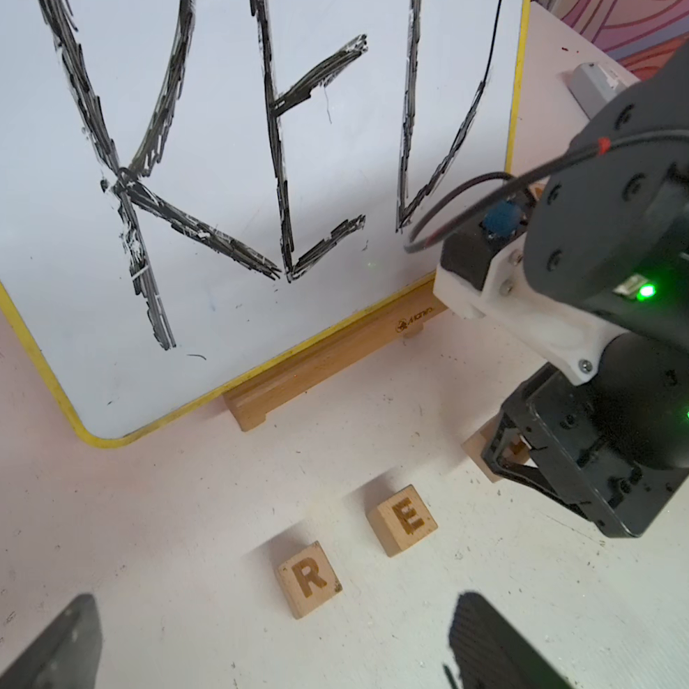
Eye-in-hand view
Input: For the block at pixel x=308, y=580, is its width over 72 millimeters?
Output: no
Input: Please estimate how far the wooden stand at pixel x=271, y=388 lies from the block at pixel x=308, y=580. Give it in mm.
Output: 115 millimeters
